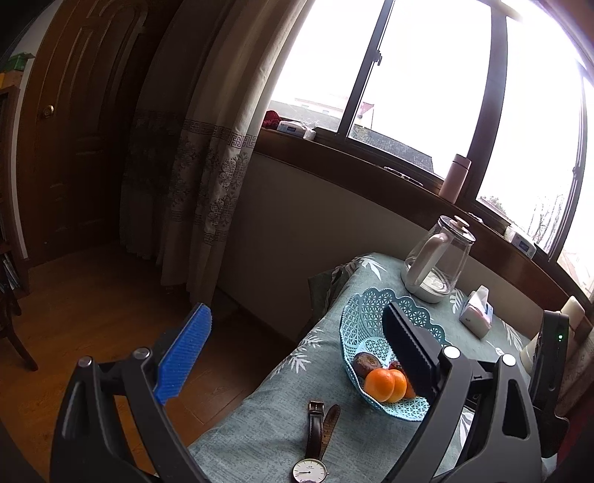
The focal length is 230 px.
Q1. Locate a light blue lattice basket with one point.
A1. (356, 331)

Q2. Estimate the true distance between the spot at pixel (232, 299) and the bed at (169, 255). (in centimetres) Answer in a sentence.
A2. I can't spot any bed.

